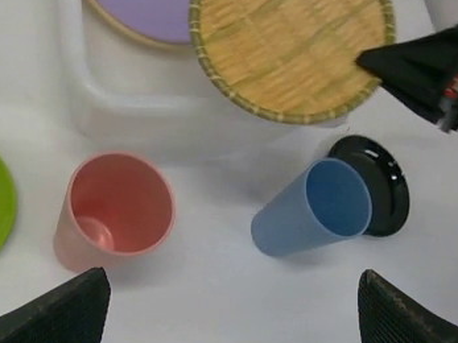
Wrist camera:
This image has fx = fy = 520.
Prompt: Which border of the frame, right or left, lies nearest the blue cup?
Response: Right.

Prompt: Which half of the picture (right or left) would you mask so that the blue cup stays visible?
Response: Left.

